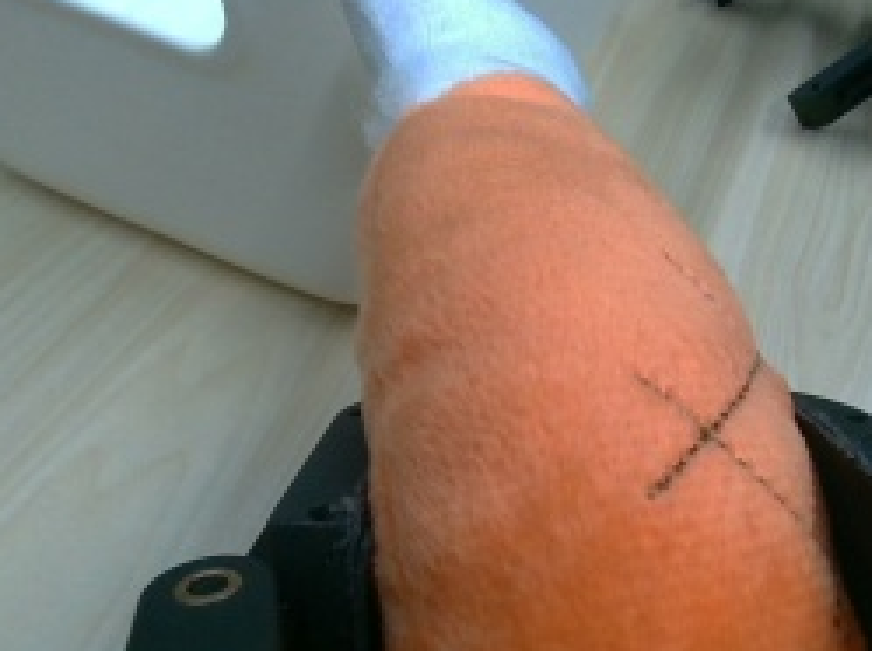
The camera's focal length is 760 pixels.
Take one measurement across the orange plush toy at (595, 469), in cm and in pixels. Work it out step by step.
True size ≈ 4.5 cm
Opposite edges: (380, 540), (789, 405)
Apparent size = √((789 - 380)² + (540 - 405)²) = 431 px
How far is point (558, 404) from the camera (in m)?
0.07
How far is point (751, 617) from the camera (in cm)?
6.5
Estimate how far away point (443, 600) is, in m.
0.07
